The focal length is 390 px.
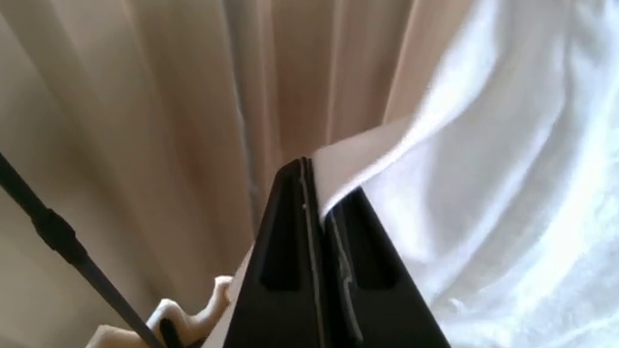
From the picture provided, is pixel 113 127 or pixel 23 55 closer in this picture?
pixel 23 55

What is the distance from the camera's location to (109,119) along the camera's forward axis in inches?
23.75

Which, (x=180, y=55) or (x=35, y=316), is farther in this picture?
(x=35, y=316)

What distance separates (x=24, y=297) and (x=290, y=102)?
726 mm

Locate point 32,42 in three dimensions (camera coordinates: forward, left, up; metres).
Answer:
(0.483, 0.356, 0.169)

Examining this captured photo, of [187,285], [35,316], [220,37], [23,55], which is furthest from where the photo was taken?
[187,285]

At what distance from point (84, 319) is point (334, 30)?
3.162 feet

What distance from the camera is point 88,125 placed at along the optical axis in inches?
23.55

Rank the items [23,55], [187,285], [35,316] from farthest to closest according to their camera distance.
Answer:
[187,285]
[35,316]
[23,55]

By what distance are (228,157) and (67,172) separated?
293 millimetres

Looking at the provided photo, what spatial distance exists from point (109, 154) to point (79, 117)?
88 millimetres

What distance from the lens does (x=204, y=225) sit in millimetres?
975

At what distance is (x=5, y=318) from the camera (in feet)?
2.69

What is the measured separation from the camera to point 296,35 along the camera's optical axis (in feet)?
2.38

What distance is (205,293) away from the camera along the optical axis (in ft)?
3.98

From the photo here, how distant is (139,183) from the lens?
73.7cm

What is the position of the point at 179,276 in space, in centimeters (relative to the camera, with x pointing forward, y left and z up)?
(105.1, 36.2, -28.3)

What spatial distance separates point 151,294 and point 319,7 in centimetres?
86.0

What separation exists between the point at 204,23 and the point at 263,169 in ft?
1.18

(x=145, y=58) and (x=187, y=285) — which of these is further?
(x=187, y=285)

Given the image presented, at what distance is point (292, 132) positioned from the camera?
3.056 ft

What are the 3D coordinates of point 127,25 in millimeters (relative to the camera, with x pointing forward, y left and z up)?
(556, 264, 215)

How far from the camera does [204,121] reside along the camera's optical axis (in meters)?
0.72
